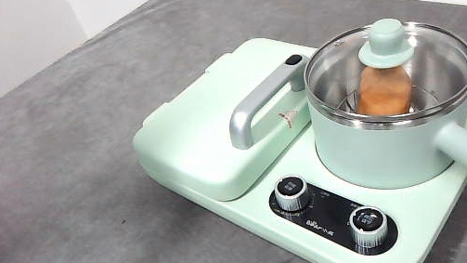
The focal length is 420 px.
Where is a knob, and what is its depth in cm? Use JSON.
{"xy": [291, 191], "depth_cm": 41.0}
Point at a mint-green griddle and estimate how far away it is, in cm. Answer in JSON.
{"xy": [184, 143], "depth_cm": 47.4}
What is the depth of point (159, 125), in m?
0.507
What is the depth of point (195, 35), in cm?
83.5
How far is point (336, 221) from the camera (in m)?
0.399
